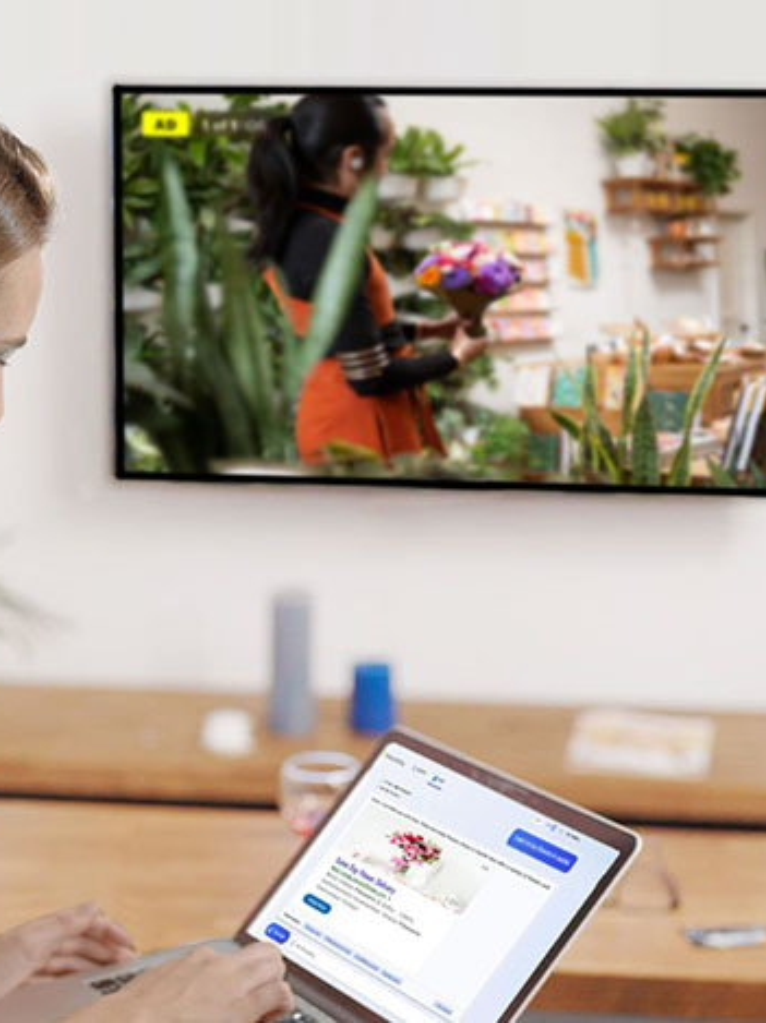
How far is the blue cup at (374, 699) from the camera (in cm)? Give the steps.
Edge pixels: (371, 660), (371, 738)
Physical size ~ 14.3 cm
Size in pixels = 738 - 660 = 78 px
Focal length ~ 1580 px
Distance = focal length * physical size / size in pixels = 1580 * 14.3 / 78 = 289.7 cm
